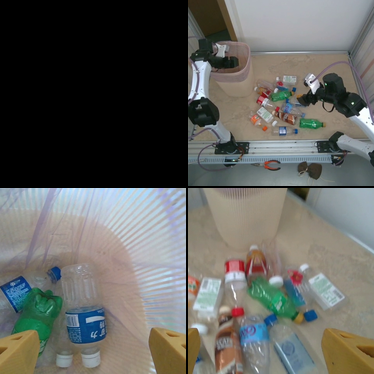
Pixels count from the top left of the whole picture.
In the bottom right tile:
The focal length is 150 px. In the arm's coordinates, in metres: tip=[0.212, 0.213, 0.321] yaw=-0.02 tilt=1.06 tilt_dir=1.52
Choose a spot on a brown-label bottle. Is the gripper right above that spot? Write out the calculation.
Brown-label bottle: at (226, 343)
Spot straight below the gripper: (254, 368)
Gap right in the image ≈ -0.061 m
Gap up in the image ≈ 0.046 m
Image right, in the arm's axes = (cos(yaw), sin(yaw)) = (cos(-0.02), sin(-0.02)) = (1.000, -0.020)
Image up, in the arm's axes = (-sin(yaw), cos(yaw)) = (0.020, 1.000)
Move = gap right * image right + gap up * image up = -0.061 * (1.000, -0.020) + 0.046 * (0.020, 1.000) = (-0.060, 0.047) m
Goal = tip + move = (0.212, 0.213) + (-0.060, 0.047) = (0.152, 0.260) m
Distance to move = sqrt((-0.060)^2 + 0.047^2) = 0.076 m
Lined up (within 0.02 m)? 0.076 >= 0.02, so no
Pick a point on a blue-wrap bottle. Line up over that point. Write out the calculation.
Blue-wrap bottle: at (252, 337)
Spot straight below the gripper: (254, 368)
Gap right in the image ≈ -0.006 m
Gap up in the image ≈ 0.059 m
Image right, in the arm's axes = (cos(yaw), sin(yaw)) = (cos(-0.02), sin(-0.02)) = (1.000, -0.020)
Image up, in the arm's axes = (-sin(yaw), cos(yaw)) = (0.020, 1.000)
Move = gap right * image right + gap up * image up = -0.006 * (1.000, -0.020) + 0.059 * (0.020, 1.000) = (-0.005, 0.059) m
Goal = tip + move = (0.212, 0.213) + (-0.005, 0.059) = (0.207, 0.272) m
Distance to move = sqrt((-0.005)^2 + 0.059^2) = 0.059 m
Lined up already (within 0.02 m)? 0.059 >= 0.02, so no
